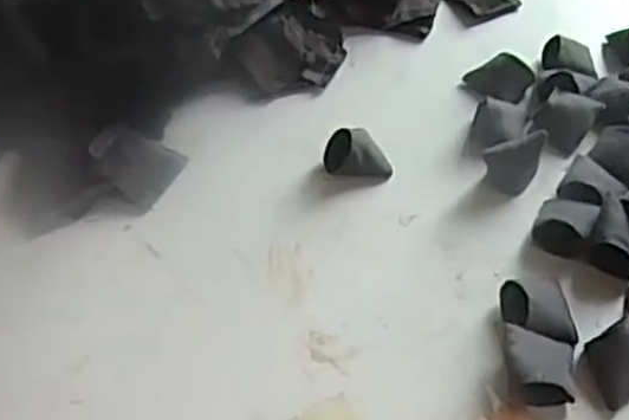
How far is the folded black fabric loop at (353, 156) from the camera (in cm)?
54.7
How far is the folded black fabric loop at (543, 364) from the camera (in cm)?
44.1
